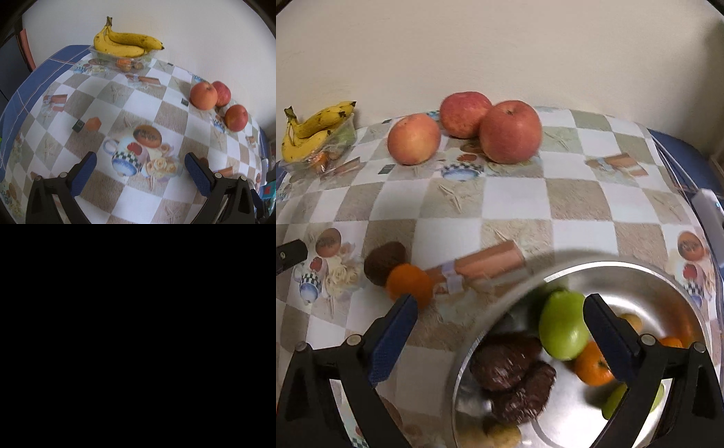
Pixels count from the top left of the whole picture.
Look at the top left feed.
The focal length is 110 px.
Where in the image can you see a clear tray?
[148,57]

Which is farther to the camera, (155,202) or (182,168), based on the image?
(182,168)

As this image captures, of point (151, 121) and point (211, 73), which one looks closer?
point (151, 121)

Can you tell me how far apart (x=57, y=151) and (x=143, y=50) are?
0.31m

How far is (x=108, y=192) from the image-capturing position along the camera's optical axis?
0.14m

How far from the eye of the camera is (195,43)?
23.1 centimetres

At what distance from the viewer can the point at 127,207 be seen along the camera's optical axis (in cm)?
12.9

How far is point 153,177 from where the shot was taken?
0.16 metres

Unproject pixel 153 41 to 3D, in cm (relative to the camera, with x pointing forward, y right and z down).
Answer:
(20.6, 3.3, -19.8)

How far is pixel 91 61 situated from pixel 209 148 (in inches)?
16.75

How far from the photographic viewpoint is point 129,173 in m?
0.16

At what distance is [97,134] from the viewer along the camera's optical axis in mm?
182

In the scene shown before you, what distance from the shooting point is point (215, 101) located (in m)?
0.20

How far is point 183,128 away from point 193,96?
87 mm

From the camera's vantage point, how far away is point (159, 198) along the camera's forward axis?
0.465 feet

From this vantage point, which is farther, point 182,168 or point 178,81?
point 178,81

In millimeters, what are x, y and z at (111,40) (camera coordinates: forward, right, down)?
(254, -88, -254)

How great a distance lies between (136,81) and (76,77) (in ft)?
0.57
